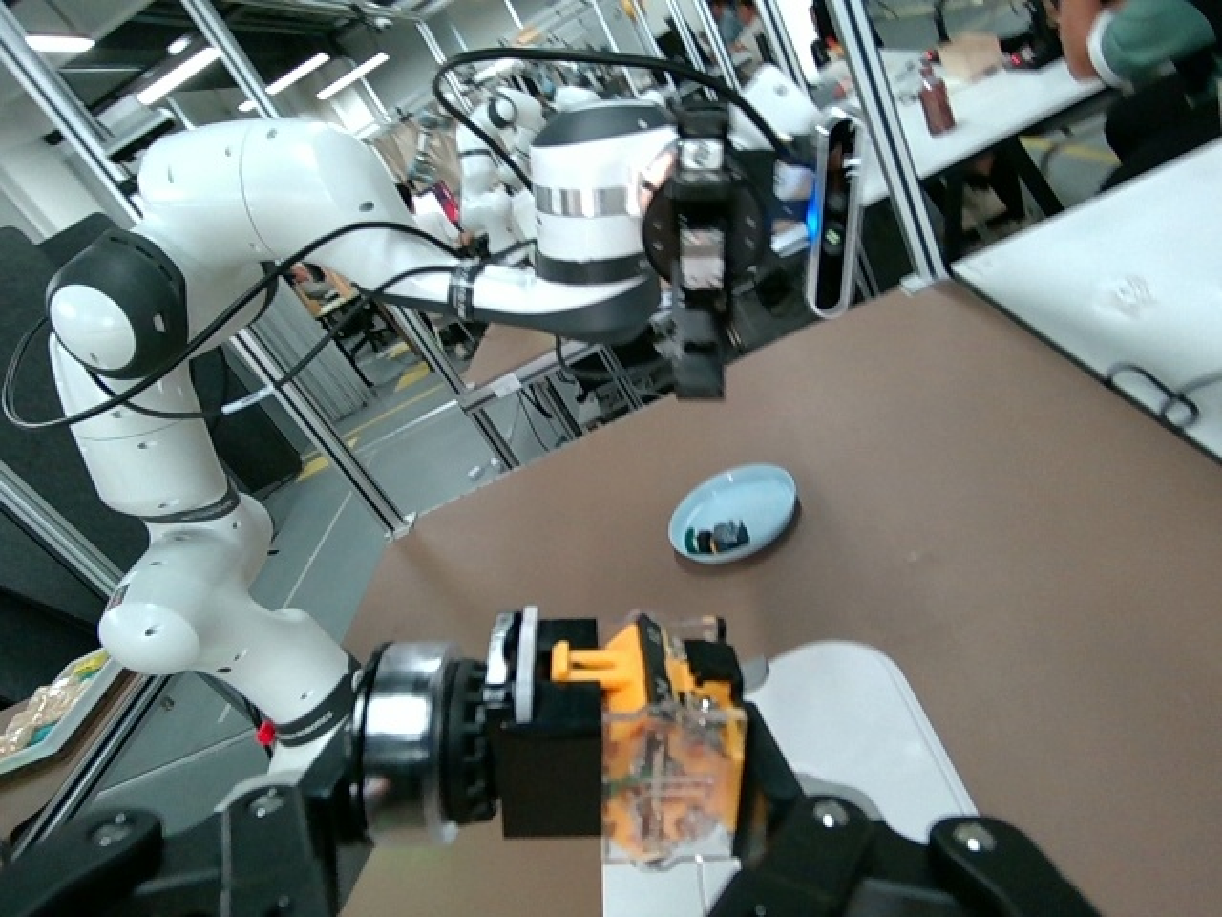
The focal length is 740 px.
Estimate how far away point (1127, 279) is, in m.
1.024
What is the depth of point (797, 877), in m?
0.093
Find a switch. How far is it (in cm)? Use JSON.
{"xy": [650, 755], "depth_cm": 12.0}
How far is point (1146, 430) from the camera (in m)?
0.791
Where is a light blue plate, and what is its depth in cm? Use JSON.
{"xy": [734, 512], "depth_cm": 100.6}
